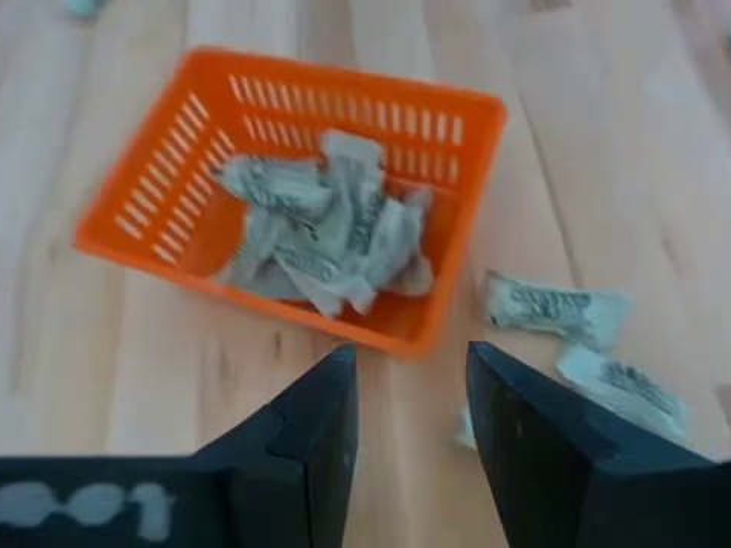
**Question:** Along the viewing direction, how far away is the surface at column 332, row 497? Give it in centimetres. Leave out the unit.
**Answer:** 7.2

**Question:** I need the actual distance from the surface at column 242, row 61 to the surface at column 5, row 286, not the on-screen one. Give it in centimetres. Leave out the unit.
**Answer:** 17.7

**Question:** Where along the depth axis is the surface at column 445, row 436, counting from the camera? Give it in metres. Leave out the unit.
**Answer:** 0.203

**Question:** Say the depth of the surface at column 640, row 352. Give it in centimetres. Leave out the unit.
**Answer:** 20.6

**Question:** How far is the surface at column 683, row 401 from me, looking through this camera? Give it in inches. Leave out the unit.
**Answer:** 7.7

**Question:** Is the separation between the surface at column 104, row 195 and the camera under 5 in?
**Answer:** No.

